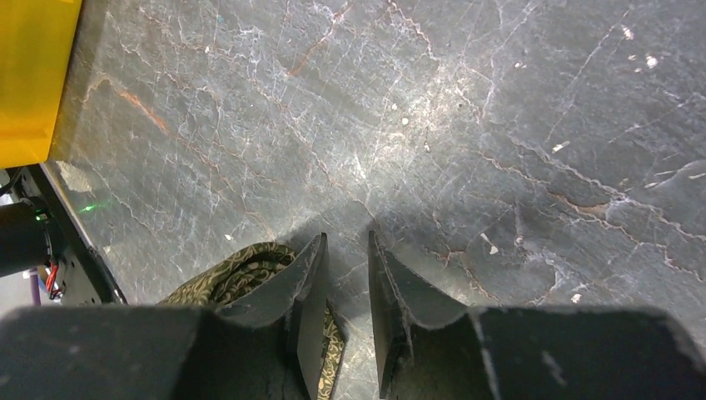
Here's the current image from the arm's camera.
Measured sideways from the fingers, the position of the yellow bin at (37, 21) is 20.0 cm left.
For the fingertips to be even with the yellow bin at (37, 21), the arm must advance 15.4 cm.
